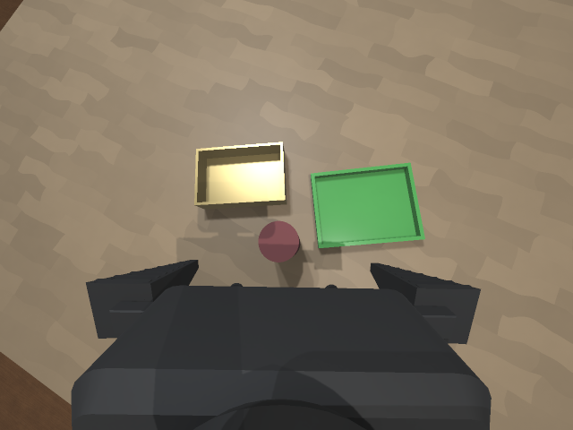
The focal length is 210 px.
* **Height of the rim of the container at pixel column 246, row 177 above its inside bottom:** 0.9in
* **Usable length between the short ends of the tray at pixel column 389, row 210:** 4.2in
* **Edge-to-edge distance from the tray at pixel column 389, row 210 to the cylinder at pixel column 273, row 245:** 0.8in
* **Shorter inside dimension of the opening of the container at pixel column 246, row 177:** 2.5in
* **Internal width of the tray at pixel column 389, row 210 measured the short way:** 3.2in
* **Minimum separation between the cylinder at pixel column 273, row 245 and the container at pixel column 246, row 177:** 1.2in
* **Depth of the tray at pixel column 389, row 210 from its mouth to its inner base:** 0.3in
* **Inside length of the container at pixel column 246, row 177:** 3.9in
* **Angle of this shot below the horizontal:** 80°
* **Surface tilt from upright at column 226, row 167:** 90°
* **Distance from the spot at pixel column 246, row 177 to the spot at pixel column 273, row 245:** 4.6in
